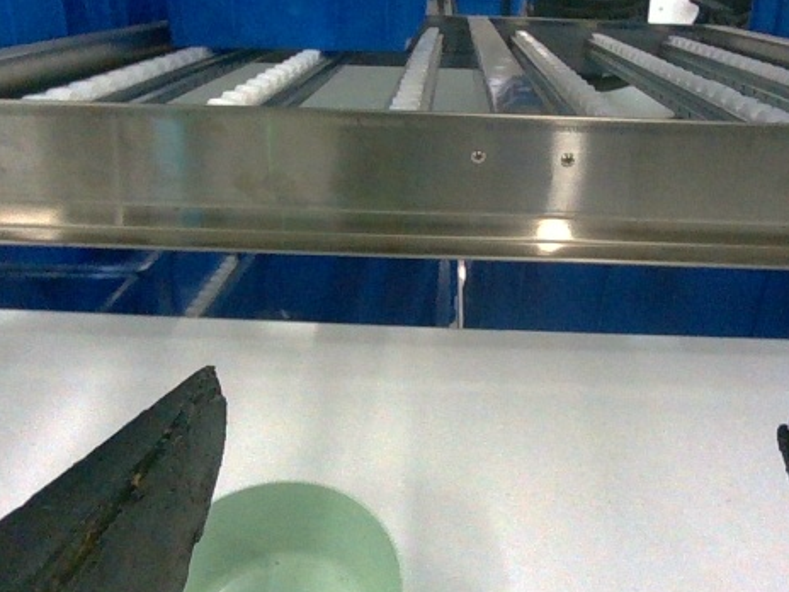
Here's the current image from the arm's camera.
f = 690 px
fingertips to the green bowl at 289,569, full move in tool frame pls 94 millimeters to the left, 253 millimeters down, 141 millimeters forward
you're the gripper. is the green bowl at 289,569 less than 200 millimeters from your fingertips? no
